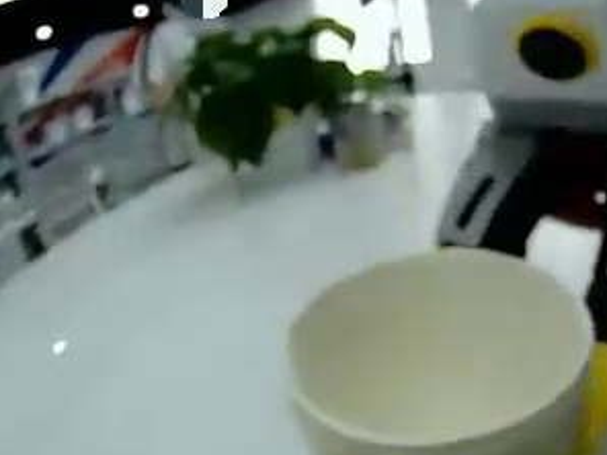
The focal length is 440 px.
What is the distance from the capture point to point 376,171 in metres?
0.698

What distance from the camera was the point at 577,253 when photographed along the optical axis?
1.025 feet

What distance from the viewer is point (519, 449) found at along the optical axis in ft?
0.210

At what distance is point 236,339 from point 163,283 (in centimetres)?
19.8

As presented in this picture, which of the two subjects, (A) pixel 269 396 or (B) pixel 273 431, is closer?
(B) pixel 273 431

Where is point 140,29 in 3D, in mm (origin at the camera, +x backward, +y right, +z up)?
(-5437, -2454, 2819)

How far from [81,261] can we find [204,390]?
0.586m

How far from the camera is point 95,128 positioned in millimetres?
4757

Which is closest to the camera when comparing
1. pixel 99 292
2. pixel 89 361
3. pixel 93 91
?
pixel 89 361

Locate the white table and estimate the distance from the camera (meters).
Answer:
[126,415], 0.280 meters

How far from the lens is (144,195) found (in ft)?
3.799

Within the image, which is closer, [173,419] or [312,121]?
[173,419]

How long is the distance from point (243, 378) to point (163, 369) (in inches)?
3.25

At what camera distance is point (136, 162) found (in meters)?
3.062

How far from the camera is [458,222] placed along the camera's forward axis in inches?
6.61

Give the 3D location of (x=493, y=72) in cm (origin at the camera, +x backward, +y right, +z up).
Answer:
(-14.7, 6.6, 6.1)

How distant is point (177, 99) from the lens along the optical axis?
733 mm

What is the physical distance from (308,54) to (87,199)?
8.224ft
